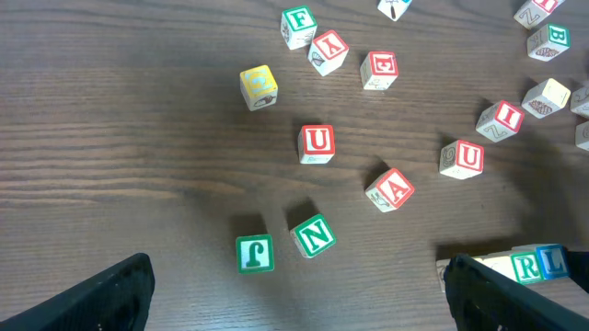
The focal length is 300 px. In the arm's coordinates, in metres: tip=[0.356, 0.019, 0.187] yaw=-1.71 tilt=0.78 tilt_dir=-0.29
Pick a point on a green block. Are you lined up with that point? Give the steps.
Green block: at (254, 246)
Where the gripper would land if it went straight down: (265, 265)
Offset right in the image ≈ -0.010 m
Offset up in the image ≈ 0.015 m
Image right, in the arm's axes = (cos(yaw), sin(yaw)) = (cos(-1.71), sin(-1.71)) = (-0.139, -0.990)
Image up, in the arm's axes = (-sin(yaw), cos(yaw)) = (0.990, -0.139)
Move = offset right × image right + offset up × image up = -0.010 × (-0.139, -0.990) + 0.015 × (0.990, -0.139) = (0.016, 0.008) m
Target = tip + move = (0.356, 0.019) + (0.016, 0.008) = (0.372, 0.027) m
Distance to move = √(0.016² + 0.008²) = 0.018 m
Lined up (within 0.02 m)? 0.018 < 0.02, so yes
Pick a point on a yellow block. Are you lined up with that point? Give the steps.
Yellow block: at (256, 77)
Where the gripper would land if it went straight down: (265, 265)
Offset right in the image ≈ -0.018 m
Offset up in the image ≈ 0.176 m
Image right, in the arm's axes = (cos(yaw), sin(yaw)) = (cos(-1.71), sin(-1.71)) = (-0.139, -0.990)
Image up, in the arm's axes = (-sin(yaw), cos(yaw)) = (0.990, -0.139)
Move = offset right × image right + offset up × image up = -0.018 × (-0.139, -0.990) + 0.176 × (0.990, -0.139) = (0.177, -0.007) m
Target = tip + move = (0.356, 0.019) + (0.177, -0.007) = (0.533, 0.012) m
Distance to move = √(0.177² + (-0.007)²) = 0.177 m
Lined up (within 0.02 m)? 0.177 ≥ 0.02, so no
